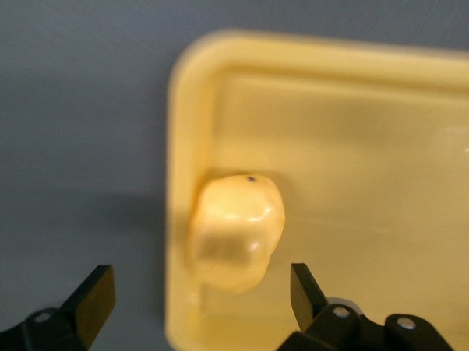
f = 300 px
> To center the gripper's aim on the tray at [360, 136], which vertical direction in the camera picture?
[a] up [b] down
[a] up
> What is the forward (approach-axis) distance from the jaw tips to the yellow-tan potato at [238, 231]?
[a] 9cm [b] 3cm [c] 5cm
[b] 3cm
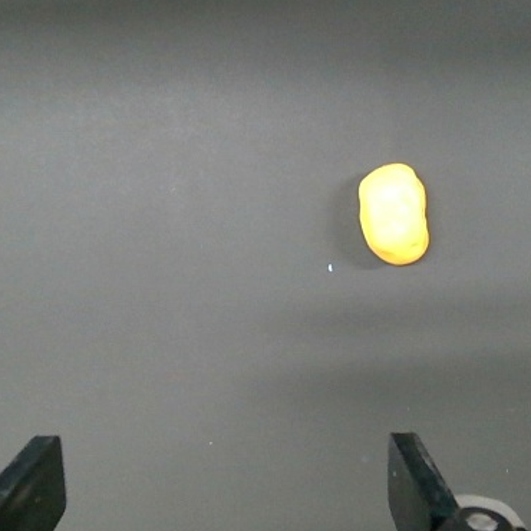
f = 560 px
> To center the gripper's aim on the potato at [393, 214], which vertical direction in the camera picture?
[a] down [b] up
[b] up
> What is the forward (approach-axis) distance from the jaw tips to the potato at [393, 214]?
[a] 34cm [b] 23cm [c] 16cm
[a] 34cm
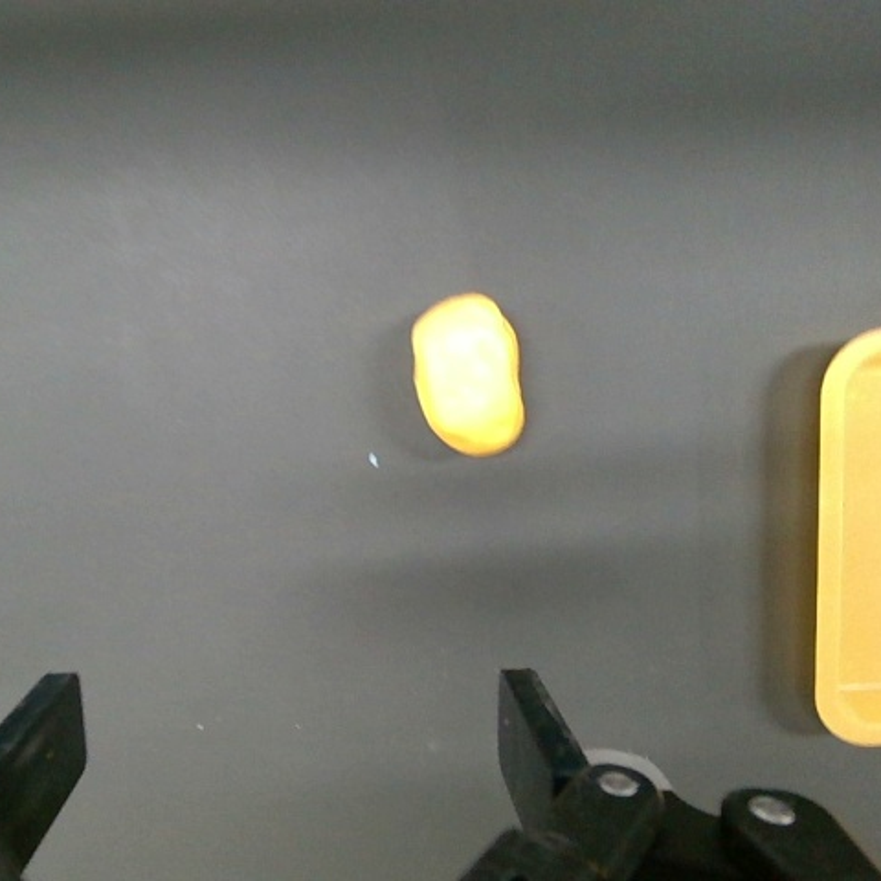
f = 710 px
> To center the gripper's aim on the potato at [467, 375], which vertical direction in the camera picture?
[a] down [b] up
[b] up
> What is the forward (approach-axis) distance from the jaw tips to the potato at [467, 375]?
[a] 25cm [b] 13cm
[a] 25cm
